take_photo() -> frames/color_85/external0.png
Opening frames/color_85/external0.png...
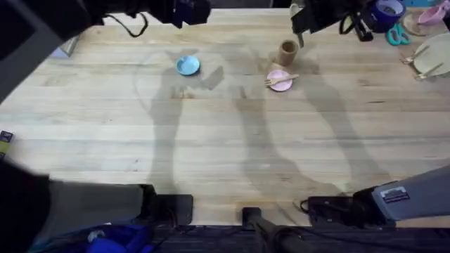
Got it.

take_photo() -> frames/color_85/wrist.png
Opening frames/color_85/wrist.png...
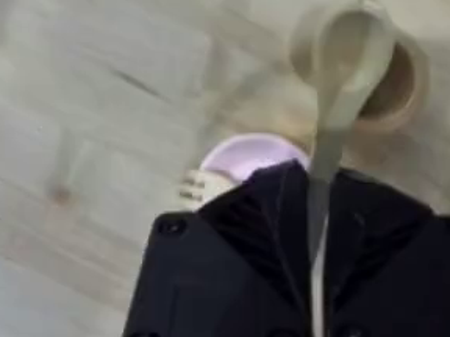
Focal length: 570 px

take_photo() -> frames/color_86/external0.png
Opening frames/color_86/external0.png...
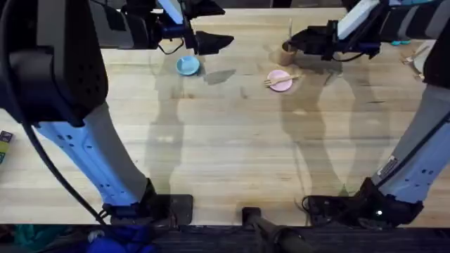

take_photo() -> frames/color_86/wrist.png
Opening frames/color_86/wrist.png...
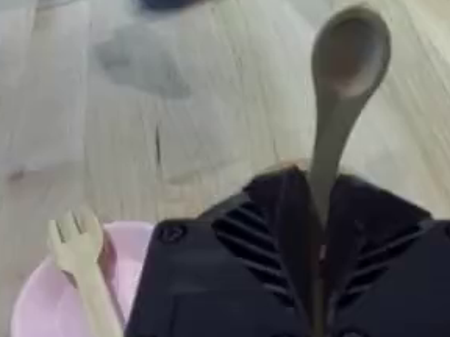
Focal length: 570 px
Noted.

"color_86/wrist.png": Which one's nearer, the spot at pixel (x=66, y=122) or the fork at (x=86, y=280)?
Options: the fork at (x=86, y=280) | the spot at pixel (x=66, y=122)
the fork at (x=86, y=280)
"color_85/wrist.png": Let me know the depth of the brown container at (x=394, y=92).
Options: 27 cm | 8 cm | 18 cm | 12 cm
27 cm
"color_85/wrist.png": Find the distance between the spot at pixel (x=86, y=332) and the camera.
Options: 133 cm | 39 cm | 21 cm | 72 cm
39 cm
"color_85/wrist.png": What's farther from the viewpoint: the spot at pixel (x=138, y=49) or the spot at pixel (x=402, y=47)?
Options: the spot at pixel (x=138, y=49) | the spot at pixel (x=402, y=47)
the spot at pixel (x=138, y=49)
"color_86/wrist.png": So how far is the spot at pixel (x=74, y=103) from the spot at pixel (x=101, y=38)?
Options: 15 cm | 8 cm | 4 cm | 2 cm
8 cm
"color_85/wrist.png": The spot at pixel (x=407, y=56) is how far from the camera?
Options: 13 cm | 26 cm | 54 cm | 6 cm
26 cm
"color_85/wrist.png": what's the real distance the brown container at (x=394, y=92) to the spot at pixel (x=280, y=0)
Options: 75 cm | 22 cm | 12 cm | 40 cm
12 cm
